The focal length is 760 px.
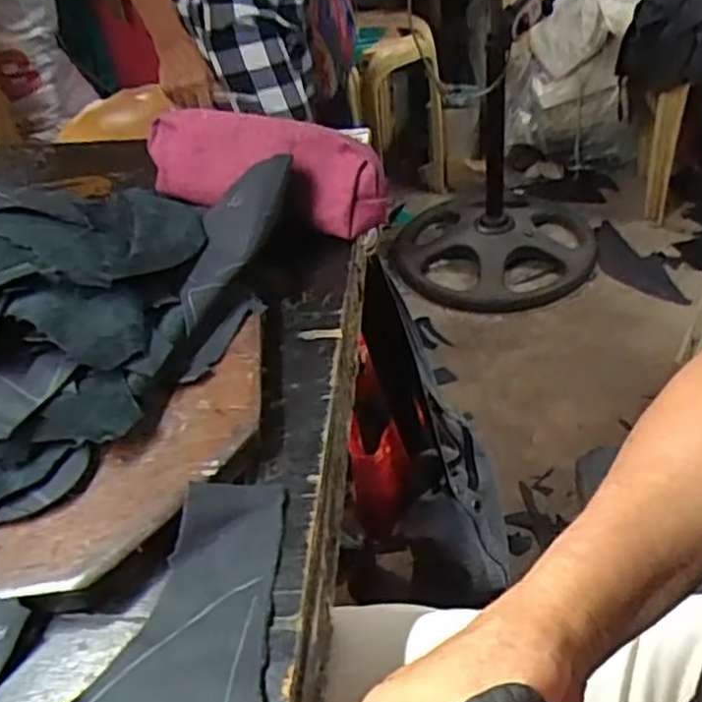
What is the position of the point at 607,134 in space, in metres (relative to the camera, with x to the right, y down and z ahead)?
(0.646, -0.546, 1.909)

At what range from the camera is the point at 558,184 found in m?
2.008

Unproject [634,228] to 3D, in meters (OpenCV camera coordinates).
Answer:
(0.689, -0.297, 1.834)

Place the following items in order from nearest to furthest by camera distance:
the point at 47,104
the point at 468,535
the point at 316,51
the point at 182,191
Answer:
the point at 182,191 < the point at 468,535 < the point at 316,51 < the point at 47,104

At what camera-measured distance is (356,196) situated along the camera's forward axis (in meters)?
0.596

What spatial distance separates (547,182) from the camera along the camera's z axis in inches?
79.68

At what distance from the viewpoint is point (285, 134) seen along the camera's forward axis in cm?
62.1

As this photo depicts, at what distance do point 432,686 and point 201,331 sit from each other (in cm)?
29.1

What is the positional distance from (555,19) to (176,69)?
103.9 centimetres

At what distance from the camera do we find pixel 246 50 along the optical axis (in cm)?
122.2

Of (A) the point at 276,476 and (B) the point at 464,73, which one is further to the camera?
(B) the point at 464,73

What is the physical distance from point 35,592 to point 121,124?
1.102 metres

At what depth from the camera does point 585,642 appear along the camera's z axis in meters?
0.291

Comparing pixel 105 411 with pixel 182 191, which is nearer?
pixel 105 411

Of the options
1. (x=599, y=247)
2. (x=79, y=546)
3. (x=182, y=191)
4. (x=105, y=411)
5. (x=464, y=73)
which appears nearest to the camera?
(x=79, y=546)

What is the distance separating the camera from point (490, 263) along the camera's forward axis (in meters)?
1.758

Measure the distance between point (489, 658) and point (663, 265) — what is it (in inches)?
63.69

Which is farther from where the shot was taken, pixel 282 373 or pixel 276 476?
pixel 282 373

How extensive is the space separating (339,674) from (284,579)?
82 mm

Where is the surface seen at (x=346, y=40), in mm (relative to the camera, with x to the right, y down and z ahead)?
(-9, -668, 1649)

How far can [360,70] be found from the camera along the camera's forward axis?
1.727 metres

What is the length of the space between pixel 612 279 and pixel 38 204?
1.396 metres

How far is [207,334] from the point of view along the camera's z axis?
0.500m
